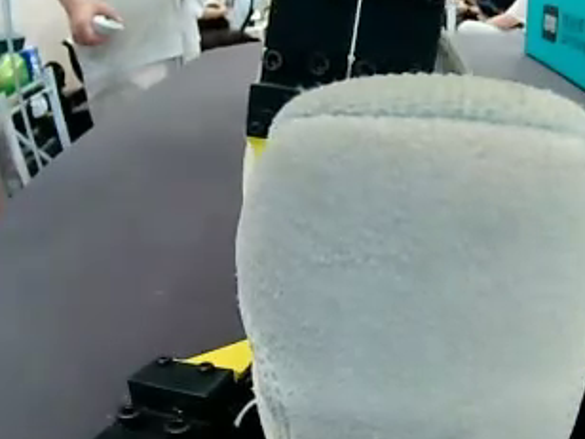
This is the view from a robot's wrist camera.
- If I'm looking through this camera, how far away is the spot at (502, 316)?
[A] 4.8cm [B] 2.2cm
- A
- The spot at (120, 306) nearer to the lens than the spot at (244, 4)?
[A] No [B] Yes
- B
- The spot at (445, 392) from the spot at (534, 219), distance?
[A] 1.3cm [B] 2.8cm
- B
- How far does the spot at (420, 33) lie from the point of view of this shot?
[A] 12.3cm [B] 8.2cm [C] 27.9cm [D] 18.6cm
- B
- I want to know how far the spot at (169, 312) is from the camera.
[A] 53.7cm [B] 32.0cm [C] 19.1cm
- C
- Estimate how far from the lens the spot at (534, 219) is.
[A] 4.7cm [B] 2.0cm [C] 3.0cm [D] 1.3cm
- A
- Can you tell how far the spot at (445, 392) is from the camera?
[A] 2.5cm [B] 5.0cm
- B
